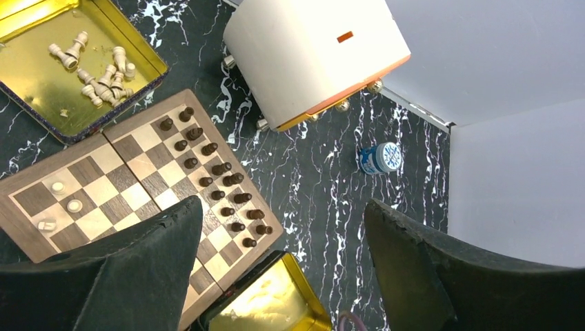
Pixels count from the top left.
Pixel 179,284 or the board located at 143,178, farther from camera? board located at 143,178
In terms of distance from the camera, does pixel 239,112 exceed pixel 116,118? yes
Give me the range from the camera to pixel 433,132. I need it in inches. 34.4
